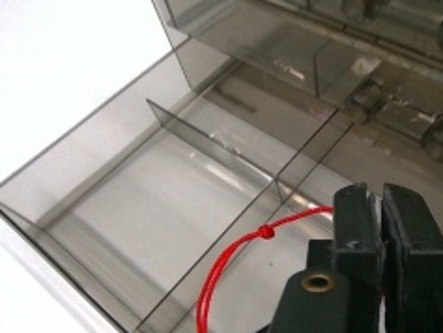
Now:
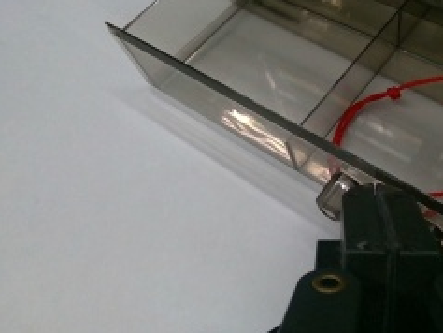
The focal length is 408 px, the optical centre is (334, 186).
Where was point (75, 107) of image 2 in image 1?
[35, 192]
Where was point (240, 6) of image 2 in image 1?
[198, 93]
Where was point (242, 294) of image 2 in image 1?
out of view
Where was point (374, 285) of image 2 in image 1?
on the gripper
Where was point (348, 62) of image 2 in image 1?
[296, 152]
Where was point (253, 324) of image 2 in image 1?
out of view
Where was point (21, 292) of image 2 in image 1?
out of view
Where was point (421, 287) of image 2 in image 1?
on the gripper
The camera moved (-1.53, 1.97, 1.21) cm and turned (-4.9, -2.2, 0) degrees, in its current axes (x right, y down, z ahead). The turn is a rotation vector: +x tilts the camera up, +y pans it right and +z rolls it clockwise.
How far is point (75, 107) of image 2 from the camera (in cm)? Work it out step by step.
Same point in image 1: (35, 192)
Lens distortion: small
With the camera's turn undone = (35, 192) rotated by (4.9, 2.2, 0) degrees = (58, 157)
Shift in y = 157 - 107 = 50 px
Pixels from centre = 157 - 186 = -29 px
Depth = (focal length * move down - pixels from centre * move ahead) / shift = (408 * 1.97 - (-29) * 1.21) / 50 = (803.76 - (-35.09)) / 50 = 838.85 / 50 = 16.8 cm
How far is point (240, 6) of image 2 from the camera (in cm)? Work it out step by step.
Same point in image 1: (198, 93)
Lens distortion: small
With the camera's turn undone = (198, 93) rotated by (4.9, 2.2, 0) degrees = (212, 57)
Shift in y = 57 - 6 = 51 px
Pixels from centre = 57 - 186 = -129 px
Depth = (focal length * move down - pixels from centre * move ahead) / shift = (408 * 1.97 - (-129) * 1.21) / 51 = (803.76 - (-156.09)) / 51 = 959.85 / 51 = 18.8 cm
